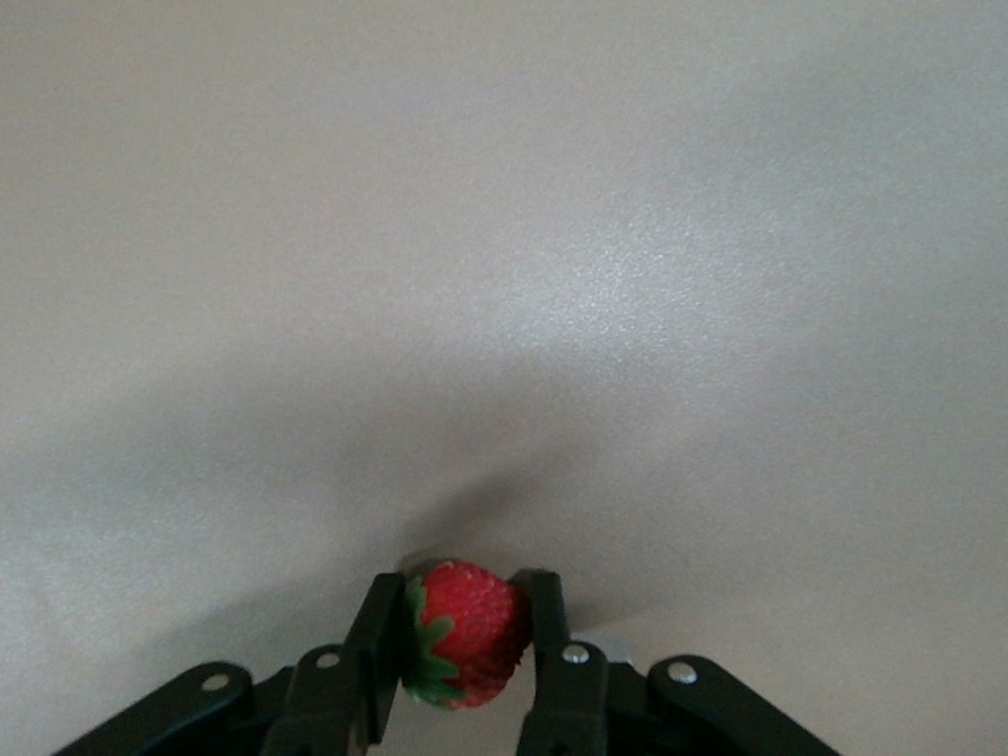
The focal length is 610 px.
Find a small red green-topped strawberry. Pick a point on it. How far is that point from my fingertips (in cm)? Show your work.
Where the fingertips would meet: at (467, 602), depth ≈ 16.4 cm
Small red green-topped strawberry: at (466, 615), depth ≈ 13.9 cm
Forward = object depth − fingertip depth = 13.9 − 16.4 = -2.5 cm
Right of the fingertips ≈ 0.1 cm
Down from the fingertips ≈ -0.6 cm
Straight-line distance = √(forward² + right² + down²) = √((-2.5)² + 0.1² + (-0.6)²) = 2.6 cm
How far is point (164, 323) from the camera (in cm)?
16.1
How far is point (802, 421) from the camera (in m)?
0.165
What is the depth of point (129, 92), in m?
0.159
